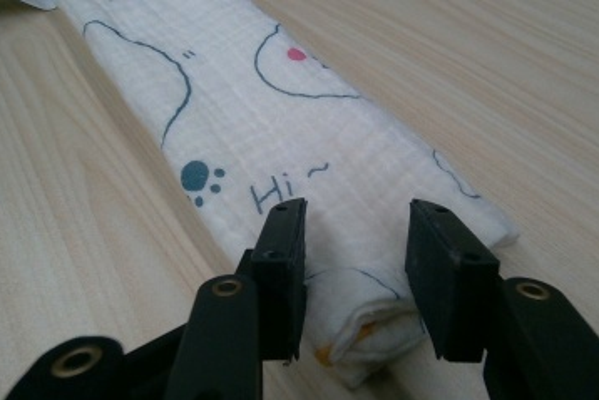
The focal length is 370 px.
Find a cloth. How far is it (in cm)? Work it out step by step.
Position in the image: (273, 136)
Endpoints: (200, 215), (333, 74)
Size in pixels = √((333 - 200)² + (215 - 74)²) = 194 px
Actual size ≈ 7.2 cm
Depth = focal length × actual size / size in pixels = 370 × 7.2 / 194 = 13.7 cm
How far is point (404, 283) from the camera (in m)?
0.09
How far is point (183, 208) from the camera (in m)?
0.13
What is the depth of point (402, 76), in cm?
16.3
